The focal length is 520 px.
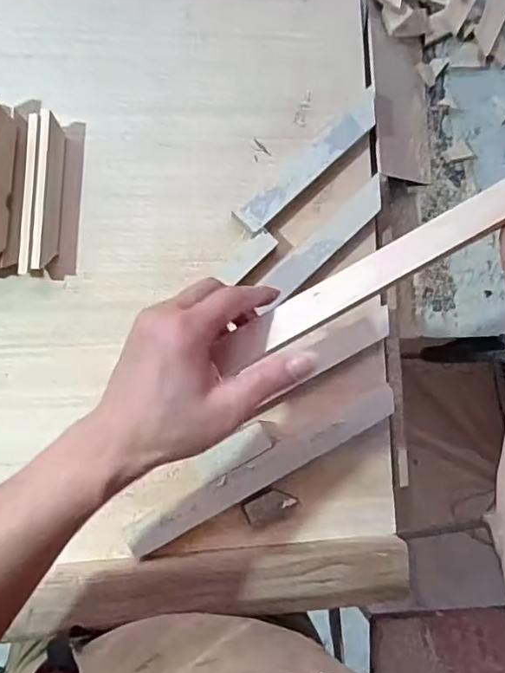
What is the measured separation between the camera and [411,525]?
1.37 metres

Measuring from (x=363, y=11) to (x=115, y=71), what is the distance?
281 millimetres

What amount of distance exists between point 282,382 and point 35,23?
0.46 m

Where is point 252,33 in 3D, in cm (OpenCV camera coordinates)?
(0.1, -32.8, 57.9)

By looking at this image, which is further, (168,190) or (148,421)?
(168,190)

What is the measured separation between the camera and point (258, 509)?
1.632 feet

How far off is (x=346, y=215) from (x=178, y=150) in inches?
7.30

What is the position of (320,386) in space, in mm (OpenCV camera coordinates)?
(69, 51, 527)

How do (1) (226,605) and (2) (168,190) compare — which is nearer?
(1) (226,605)

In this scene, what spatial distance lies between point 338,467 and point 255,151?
0.34 meters

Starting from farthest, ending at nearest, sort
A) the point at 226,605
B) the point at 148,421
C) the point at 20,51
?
1. the point at 20,51
2. the point at 226,605
3. the point at 148,421

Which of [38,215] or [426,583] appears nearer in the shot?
[38,215]

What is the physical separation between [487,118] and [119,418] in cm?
57.7

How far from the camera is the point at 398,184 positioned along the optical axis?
593 millimetres

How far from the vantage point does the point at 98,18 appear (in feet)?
1.78

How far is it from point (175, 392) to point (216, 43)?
43.1 cm

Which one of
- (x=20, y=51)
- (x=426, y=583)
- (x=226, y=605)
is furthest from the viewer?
(x=426, y=583)

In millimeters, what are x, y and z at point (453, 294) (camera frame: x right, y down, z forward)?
(232, -48, 600)

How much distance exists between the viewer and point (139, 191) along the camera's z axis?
0.54 m

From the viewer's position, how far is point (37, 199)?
0.49m

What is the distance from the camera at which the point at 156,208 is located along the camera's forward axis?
0.54 m

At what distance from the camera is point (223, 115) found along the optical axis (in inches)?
22.04

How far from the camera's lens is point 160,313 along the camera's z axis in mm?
334
